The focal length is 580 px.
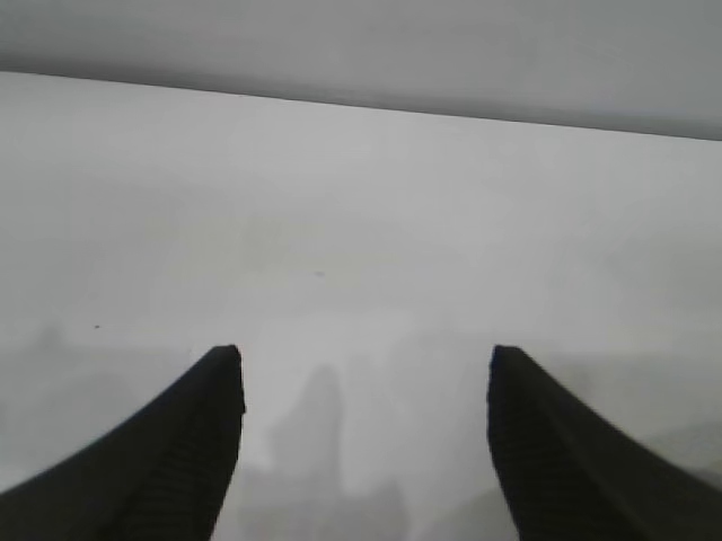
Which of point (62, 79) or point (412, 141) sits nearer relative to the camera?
point (62, 79)

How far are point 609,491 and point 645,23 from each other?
0.930 ft

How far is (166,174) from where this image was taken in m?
0.259

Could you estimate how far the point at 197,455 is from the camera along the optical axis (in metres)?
0.094

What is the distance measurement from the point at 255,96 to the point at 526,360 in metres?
0.235

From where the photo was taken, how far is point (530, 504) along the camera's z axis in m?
0.100

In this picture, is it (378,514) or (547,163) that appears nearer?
(378,514)

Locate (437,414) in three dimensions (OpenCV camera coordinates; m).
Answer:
(0.030, 0.069, 0.255)

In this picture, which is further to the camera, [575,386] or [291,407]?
[575,386]

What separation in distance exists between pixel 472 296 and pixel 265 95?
5.85 inches

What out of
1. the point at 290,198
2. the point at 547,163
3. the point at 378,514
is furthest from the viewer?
the point at 547,163

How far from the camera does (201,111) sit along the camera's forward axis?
0.904 ft

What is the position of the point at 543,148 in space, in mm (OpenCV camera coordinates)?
(98, -60, 329)

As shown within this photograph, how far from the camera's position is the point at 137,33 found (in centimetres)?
26.3

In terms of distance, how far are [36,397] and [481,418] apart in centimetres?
17.8

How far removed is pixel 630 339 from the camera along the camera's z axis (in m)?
0.298

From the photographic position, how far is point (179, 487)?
0.282ft

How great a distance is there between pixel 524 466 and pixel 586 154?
0.270 meters

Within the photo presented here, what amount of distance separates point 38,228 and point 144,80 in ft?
0.310

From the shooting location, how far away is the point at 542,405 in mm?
95

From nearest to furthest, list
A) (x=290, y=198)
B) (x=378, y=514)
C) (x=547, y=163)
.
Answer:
1. (x=378, y=514)
2. (x=290, y=198)
3. (x=547, y=163)

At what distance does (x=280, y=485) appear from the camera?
226 millimetres

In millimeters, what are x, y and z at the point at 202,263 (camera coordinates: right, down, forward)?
(-71, 3, 249)
